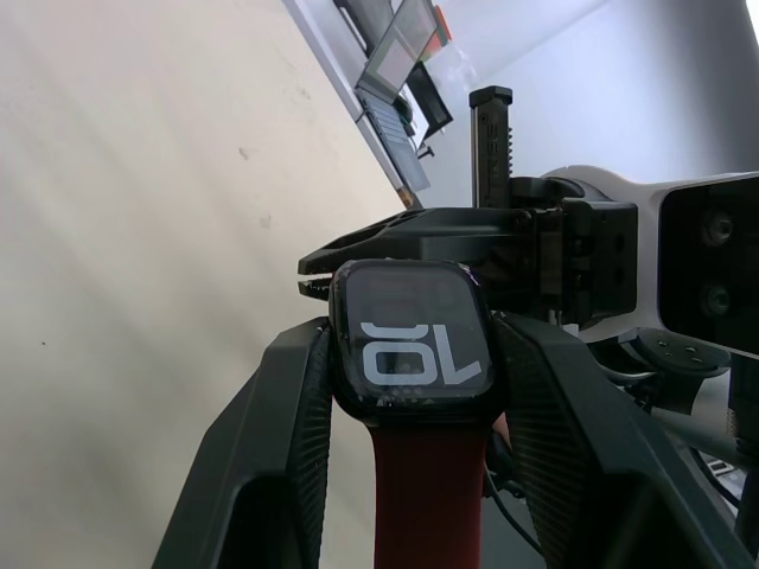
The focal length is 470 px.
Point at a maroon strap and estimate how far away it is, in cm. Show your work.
Location: (431, 473)
Edges: (376, 497), (480, 497)
Span in the image = 480 - 376 = 104 px
Actual span ~ 1.9 cm
Depth = focal length * actual span / span in the image = 470 * 1.9 / 104 = 8.6 cm
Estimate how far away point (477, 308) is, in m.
0.099
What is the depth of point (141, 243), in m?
0.203
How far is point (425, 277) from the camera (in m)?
0.104
